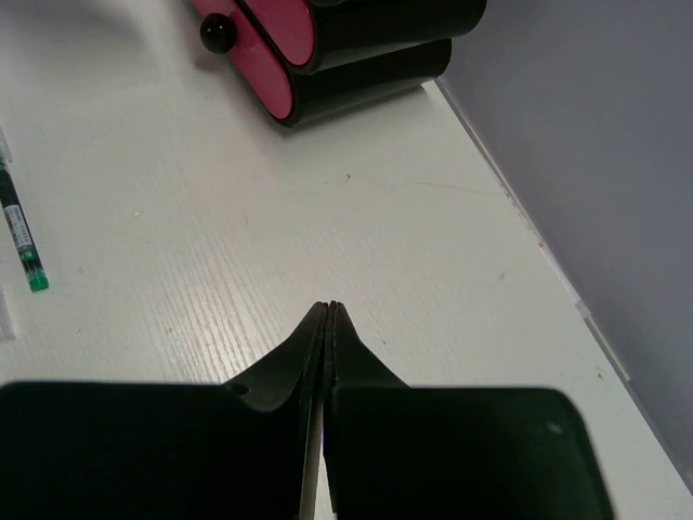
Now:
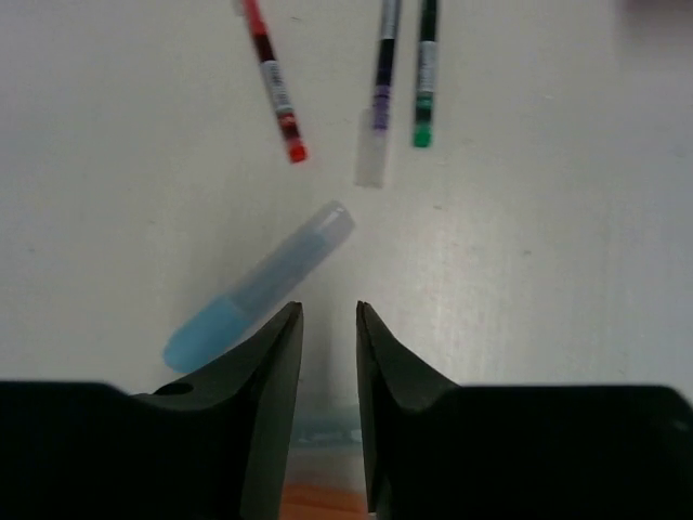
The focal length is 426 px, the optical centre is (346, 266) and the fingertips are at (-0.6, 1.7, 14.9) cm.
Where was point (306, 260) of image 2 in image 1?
out of view
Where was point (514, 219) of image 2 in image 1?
[149, 310]
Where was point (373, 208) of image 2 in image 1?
[13, 359]
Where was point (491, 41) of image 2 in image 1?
[70, 189]
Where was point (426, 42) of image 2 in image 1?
[8, 207]
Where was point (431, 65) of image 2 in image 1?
[20, 223]
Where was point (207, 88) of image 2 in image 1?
out of view
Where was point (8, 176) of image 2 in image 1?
out of view
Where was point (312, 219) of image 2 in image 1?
out of view
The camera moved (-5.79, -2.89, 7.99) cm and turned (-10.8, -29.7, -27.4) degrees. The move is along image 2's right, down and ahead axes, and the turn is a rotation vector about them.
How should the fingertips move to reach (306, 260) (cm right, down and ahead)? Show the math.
In image 1: out of view, so can't triangulate
Depth ~ 23.1 cm
Right of the camera = (x - centre x) * depth / focal length = (306 - 346) * 23.1 / 426 = -2.2 cm
Down from the camera = (y - centre y) * depth / focal length = (260 - 266) * 23.1 / 426 = -0.3 cm
From the fingertips = (right, down, depth) - fingertips = (-2.2, -0.3, 23.1) - (-0.6, 1.7, 14.9) = (-1.6, -2.0, 8.2) cm
If I closed now, would that point be between the fingertips? no
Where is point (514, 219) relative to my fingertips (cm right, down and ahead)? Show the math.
In image 1: (149, 310)
Lens distortion: small
With the camera's turn undone = (149, 310) rotated by (10.8, 29.7, 27.4) degrees = (395, 192)
Parallax in x = 395 - 514 = -119 px
Pixels from centre = 395 - 346 = 49 px
Depth = (focal length * move right - pixels from centre * move ahead) / parallax = (426 * (-5.79) - 49 * 7.99) / (-119) = (-2466.54 - 391.51) / (-119) = -2858.05 / (-119) = 24.0 cm
Right of the camera = (x - centre x) * depth / focal length = (514 - 346) * 24.0 / 426 = 9.5 cm
Down from the camera = (y - centre y) * depth / focal length = (219 - 266) * 24.0 / 426 = -2.6 cm
From the fingertips = (right, down, depth) - fingertips = (9.5, -2.6, 24.0) - (-0.6, 1.7, 14.9) = (10.1, -4.3, 9.1) cm
If I closed now, would that point be between the fingertips? no
